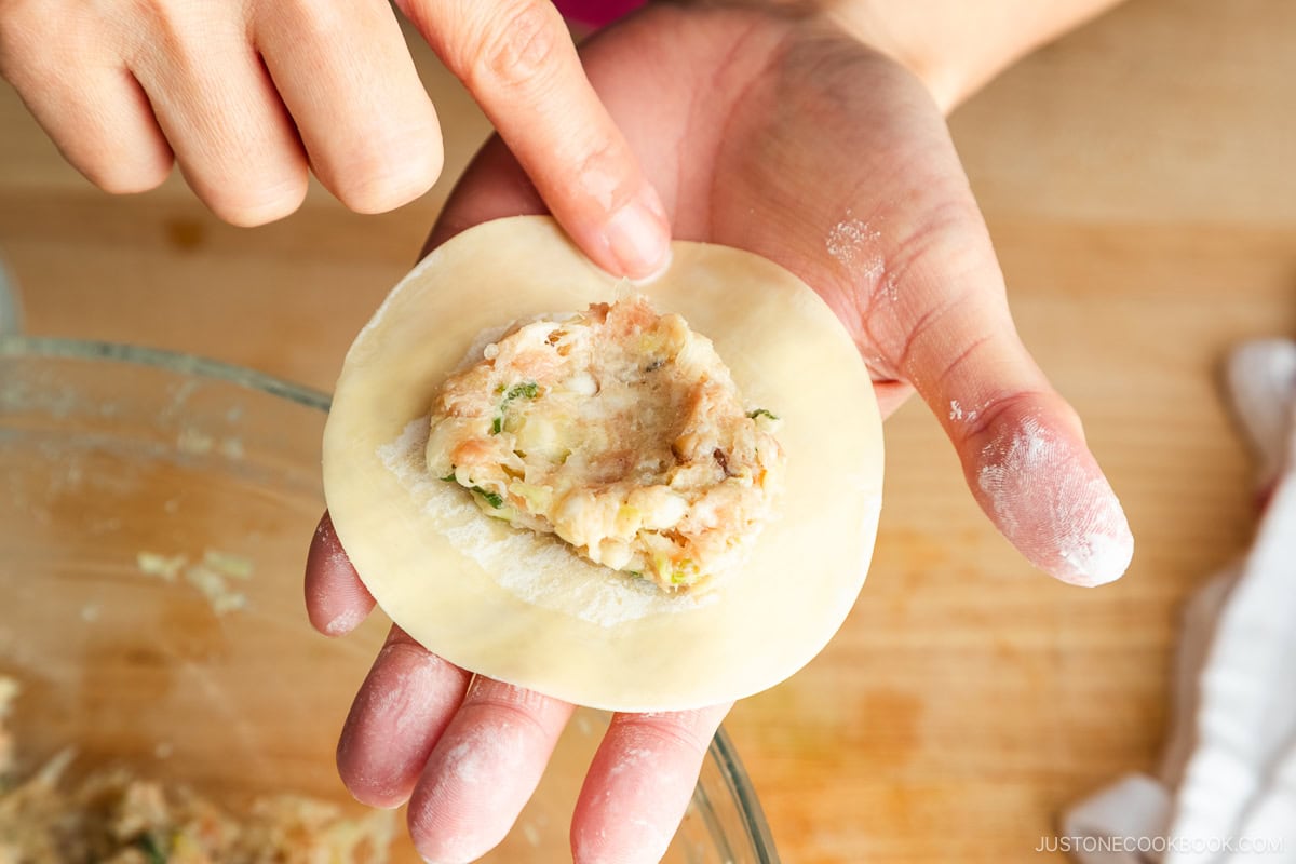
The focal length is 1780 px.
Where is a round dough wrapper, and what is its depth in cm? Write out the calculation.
Pixel: (538, 574)
Opposite edges: (324, 434), (876, 527)
Apparent size = sqrt((876 - 324)^2 + (527 - 434)^2) = 560 px
Real size: about 9.0 cm
Distance = focal length * real size / apparent size = 1780 * 9.0 / 560 = 28.6 cm
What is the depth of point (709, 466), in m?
0.275
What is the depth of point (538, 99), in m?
0.288
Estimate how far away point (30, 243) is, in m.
0.406
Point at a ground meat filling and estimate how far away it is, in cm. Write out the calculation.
Pixel: (611, 442)
Opposite edges: (446, 382), (772, 496)
Apparent size = sqrt((772 - 446)^2 + (496 - 382)^2) = 345 px
Real size: about 5.5 cm
Distance = focal length * real size / apparent size = 1780 * 5.5 / 345 = 28.4 cm
